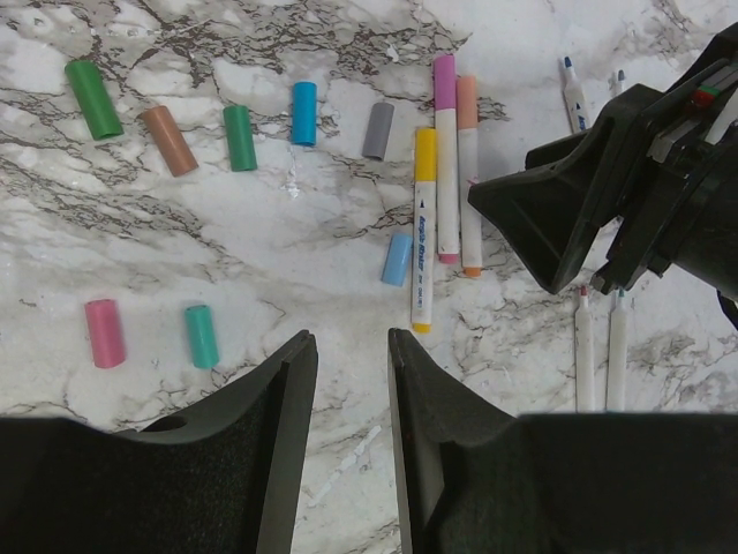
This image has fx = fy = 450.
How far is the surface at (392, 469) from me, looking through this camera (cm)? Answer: 29.7 cm
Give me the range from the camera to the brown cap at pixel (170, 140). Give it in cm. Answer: 20.4 cm
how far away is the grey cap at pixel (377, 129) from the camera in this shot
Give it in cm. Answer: 25.1 cm
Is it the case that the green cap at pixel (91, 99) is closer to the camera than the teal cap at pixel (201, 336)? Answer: yes
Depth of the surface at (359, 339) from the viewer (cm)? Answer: 27.2 cm
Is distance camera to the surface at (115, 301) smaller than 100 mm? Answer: no
